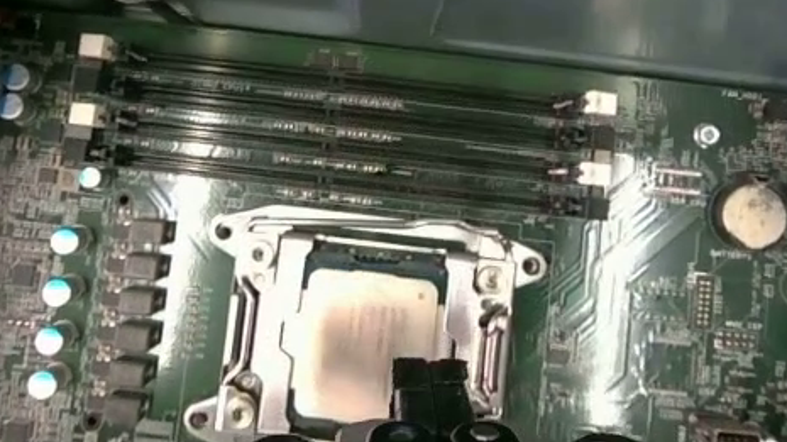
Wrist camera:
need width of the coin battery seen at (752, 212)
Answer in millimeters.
23 millimeters or so.

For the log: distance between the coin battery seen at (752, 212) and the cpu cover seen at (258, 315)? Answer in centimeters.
It's about 15.2 centimeters.

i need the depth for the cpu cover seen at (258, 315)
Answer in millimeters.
About 197 millimeters.

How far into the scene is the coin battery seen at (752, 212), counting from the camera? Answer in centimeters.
Somewhere near 20.3 centimeters.

